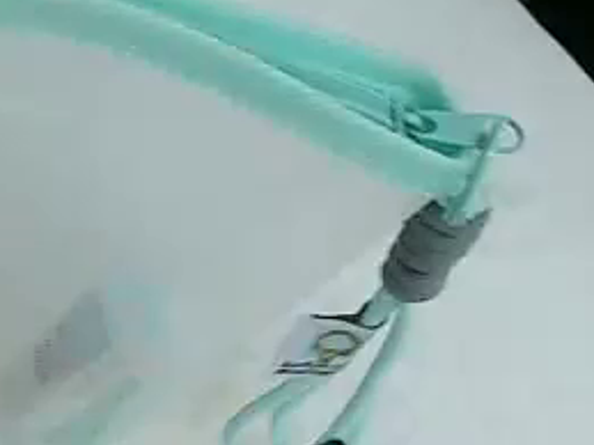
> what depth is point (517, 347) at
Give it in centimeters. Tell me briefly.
From where the picture was taken, point (517, 347) is about 42.6 cm away.
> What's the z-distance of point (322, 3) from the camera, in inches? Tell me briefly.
From the viewpoint of this photo, point (322, 3) is 19.5 in away.
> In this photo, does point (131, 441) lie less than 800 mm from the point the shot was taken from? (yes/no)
Yes.
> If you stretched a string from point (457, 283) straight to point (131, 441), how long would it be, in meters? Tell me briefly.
Point (131, 441) lies at a distance from point (457, 283) of about 0.156 m.
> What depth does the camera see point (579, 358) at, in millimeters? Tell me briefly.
The z-distance from the camera to point (579, 358) is 434 mm.
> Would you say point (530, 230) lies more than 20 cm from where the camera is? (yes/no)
Yes.
